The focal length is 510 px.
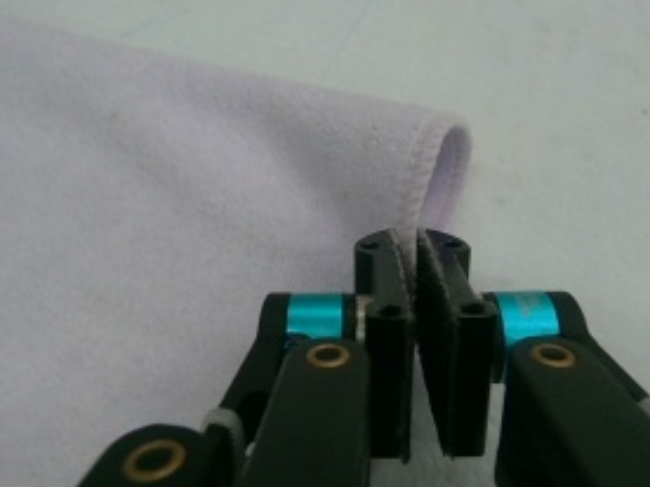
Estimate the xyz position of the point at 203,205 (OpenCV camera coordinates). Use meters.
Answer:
(-0.027, -0.009, 0.119)

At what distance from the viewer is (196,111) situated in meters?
0.135

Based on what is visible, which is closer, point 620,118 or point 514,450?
point 514,450

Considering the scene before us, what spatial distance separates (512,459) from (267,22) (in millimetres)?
164

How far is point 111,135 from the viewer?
0.461 feet

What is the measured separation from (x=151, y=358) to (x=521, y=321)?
8.2cm

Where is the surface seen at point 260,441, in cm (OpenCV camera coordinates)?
(-0.7, 2.1, 5.5)

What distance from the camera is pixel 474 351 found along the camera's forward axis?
0.074 meters

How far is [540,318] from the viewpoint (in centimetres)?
7.6

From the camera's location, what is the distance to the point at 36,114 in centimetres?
15.7

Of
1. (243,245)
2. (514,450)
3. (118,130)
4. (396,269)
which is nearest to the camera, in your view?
(514,450)

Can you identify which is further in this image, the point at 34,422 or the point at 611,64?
the point at 611,64

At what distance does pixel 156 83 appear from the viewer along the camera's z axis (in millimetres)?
146

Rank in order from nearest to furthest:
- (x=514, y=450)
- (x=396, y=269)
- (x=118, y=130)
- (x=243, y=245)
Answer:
(x=514, y=450) → (x=396, y=269) → (x=243, y=245) → (x=118, y=130)

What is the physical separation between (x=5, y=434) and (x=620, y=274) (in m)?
0.143

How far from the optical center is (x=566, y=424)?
0.055m

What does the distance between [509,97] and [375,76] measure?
42 millimetres

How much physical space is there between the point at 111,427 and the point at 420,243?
0.076 metres

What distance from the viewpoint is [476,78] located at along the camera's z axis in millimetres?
157

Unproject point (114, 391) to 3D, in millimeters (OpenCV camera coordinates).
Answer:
(-46, 33, 115)

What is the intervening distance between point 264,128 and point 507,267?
67 mm

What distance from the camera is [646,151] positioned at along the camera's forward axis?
0.444ft
